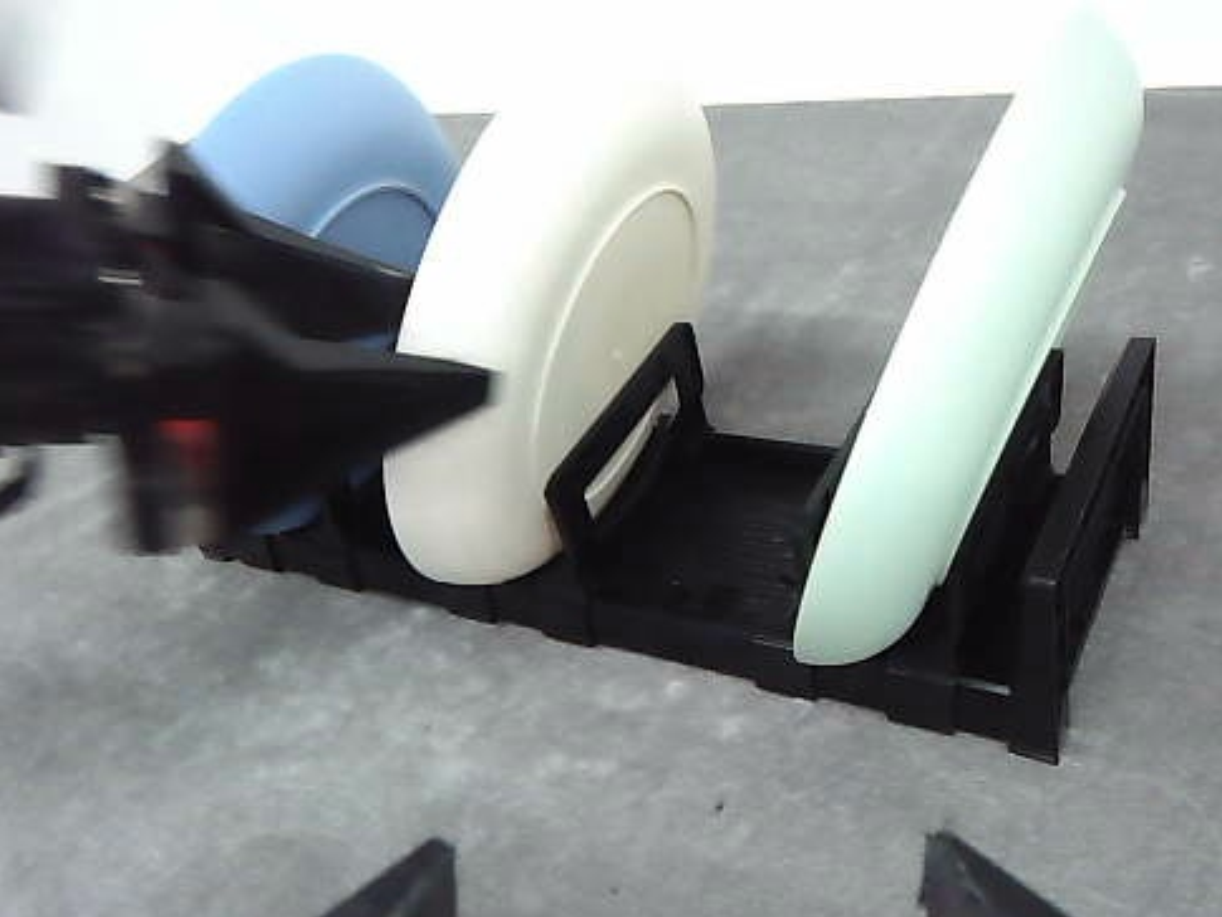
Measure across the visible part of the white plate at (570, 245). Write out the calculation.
Physical size ≈ 17.9 cm
Opposite edges: (416, 567), (658, 83)
Apparent size = sqrt((658 - 416)^2 + (567 - 83)^2) = 541 px
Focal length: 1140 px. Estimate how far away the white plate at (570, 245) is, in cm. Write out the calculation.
Distance = focal length * physical size / apparent size = 1140 * 17.9 / 541 = 37.7 cm
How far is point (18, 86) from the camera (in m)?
0.295
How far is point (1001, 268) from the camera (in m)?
0.248
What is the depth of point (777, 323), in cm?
56.4
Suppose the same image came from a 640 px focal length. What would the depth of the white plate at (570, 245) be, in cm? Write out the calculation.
Distance = focal length * physical size / apparent size = 640 * 17.9 / 541 = 21.2 cm
